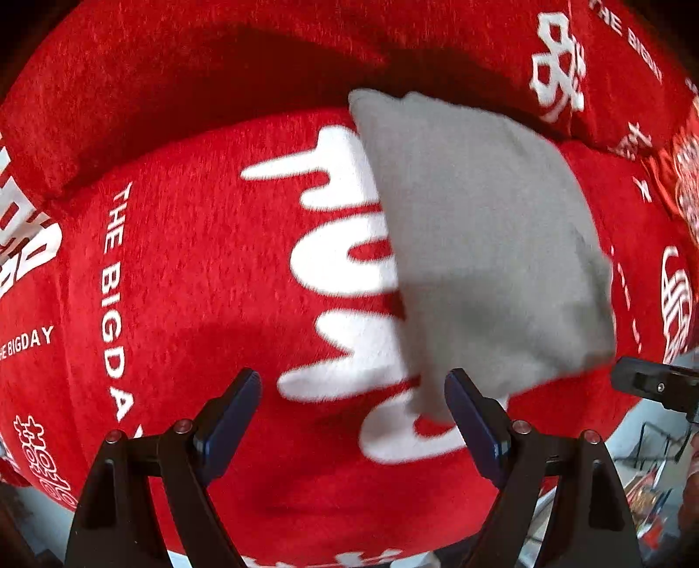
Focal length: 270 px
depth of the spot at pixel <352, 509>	6.5 inches.
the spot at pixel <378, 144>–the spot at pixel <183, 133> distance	8.6 inches.
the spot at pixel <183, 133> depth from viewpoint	8.5 inches.
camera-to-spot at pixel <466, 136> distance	8.0 inches.
